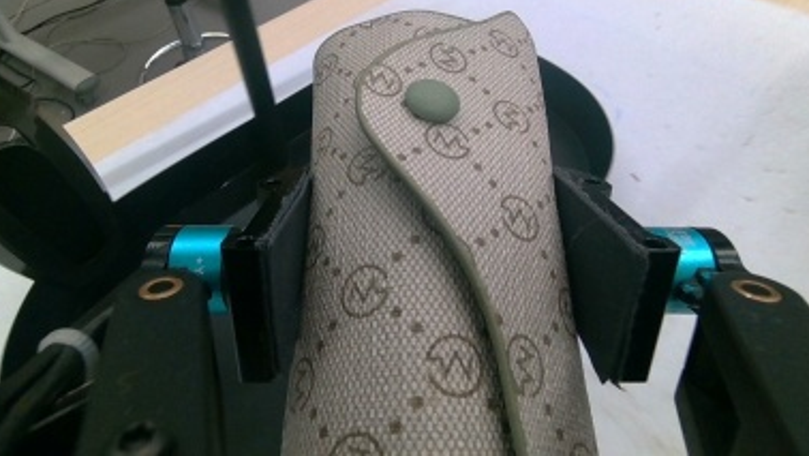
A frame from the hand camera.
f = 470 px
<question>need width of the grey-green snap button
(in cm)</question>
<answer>1.1 cm</answer>
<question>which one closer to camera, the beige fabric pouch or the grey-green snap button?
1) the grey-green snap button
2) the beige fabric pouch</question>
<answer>2</answer>
